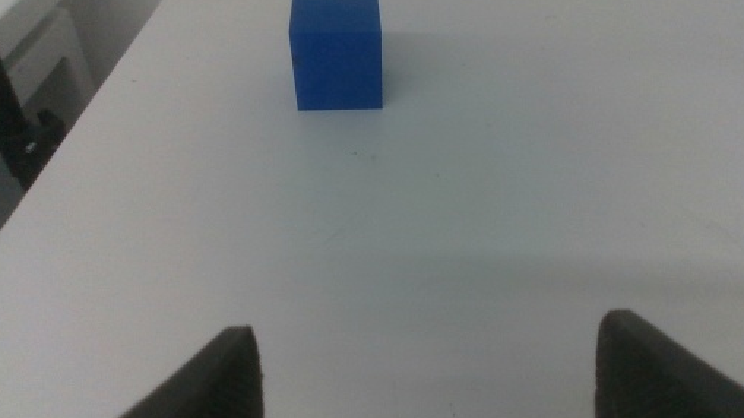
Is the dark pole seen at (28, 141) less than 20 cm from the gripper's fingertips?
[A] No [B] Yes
A
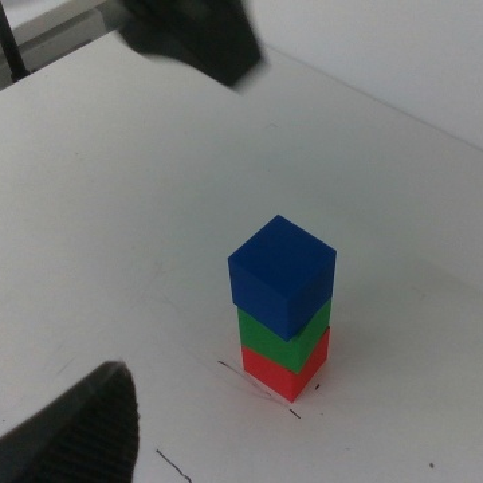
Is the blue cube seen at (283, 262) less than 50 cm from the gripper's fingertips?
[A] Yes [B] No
A
